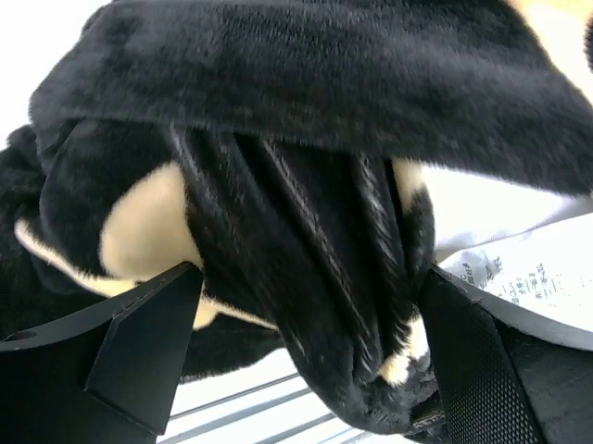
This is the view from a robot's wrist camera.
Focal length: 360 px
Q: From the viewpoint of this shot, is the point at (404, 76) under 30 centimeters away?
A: Yes
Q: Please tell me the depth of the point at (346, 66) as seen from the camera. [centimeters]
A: Approximately 11.9 centimeters
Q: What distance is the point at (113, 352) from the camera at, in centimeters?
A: Approximately 9.1 centimeters
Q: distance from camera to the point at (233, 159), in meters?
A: Approximately 0.125 meters
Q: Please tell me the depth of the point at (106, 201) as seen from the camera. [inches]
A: Approximately 5.6 inches
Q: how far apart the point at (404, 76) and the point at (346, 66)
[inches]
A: Approximately 0.8 inches
